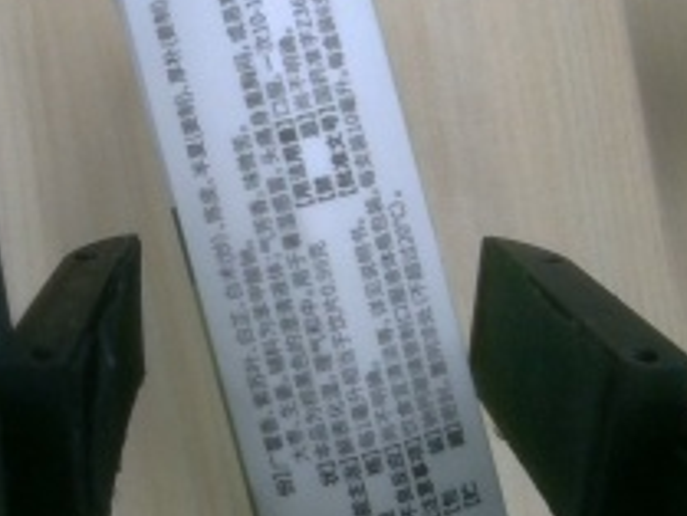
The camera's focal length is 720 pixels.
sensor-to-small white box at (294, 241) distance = 7.9 centimetres
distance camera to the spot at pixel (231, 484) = 17.2 centimetres
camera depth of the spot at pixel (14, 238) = 15.9 centimetres
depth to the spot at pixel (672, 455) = 7.7 centimetres
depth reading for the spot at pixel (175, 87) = 7.6 centimetres
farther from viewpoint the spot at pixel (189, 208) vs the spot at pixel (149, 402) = the spot at pixel (149, 402)
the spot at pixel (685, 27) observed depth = 18.7 centimetres
